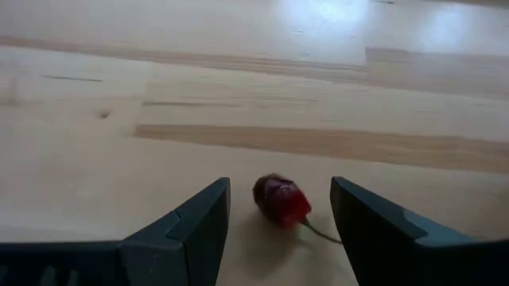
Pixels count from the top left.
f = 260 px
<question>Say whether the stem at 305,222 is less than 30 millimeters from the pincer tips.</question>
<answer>Yes</answer>
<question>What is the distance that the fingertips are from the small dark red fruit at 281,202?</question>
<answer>About 1.2 centimeters</answer>
